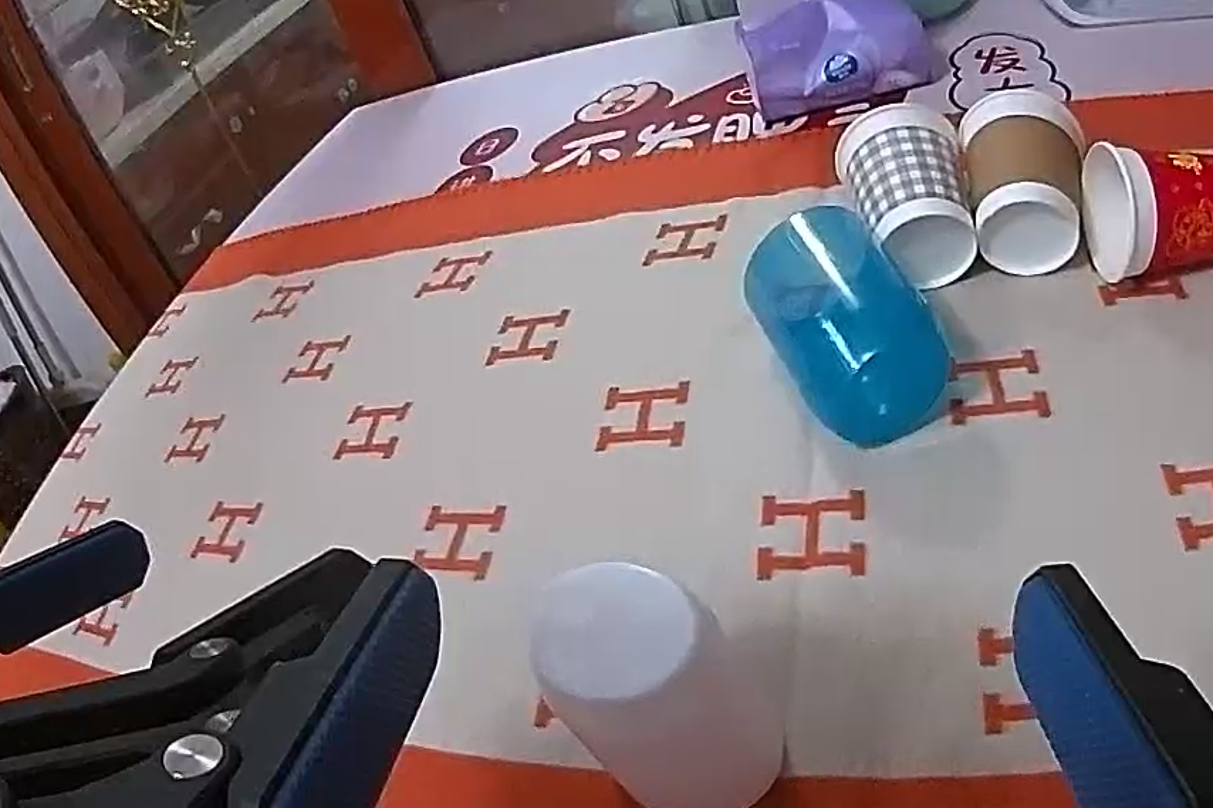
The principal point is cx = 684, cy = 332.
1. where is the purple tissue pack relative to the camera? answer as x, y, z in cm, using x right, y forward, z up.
(8.1, 62.0, 22.9)
